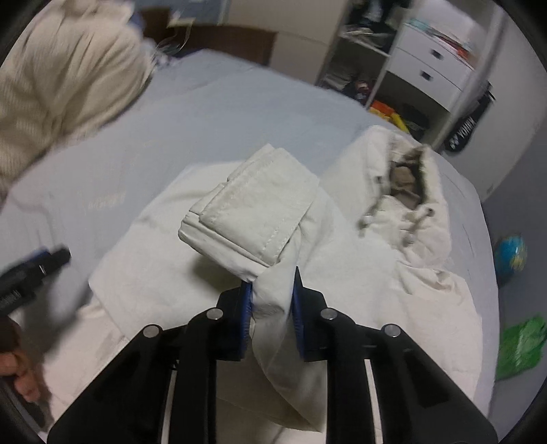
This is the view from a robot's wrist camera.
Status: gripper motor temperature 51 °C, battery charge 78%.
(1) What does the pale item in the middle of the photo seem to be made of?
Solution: It seems to be made of soft woven fabric.
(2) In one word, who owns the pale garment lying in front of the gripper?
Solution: Unknown
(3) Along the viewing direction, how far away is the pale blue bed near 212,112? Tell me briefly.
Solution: Looks like 44.8 cm.
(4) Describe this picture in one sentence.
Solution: Black gripper fingers reach over a pale, cream-coloured garment spread on a grey surface, with a bunched-up cream cloth at the upper left and white drawers in the background.
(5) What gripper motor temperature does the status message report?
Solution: 51 °C
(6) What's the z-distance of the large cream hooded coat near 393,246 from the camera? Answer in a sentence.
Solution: The depth is 26.2 cm.
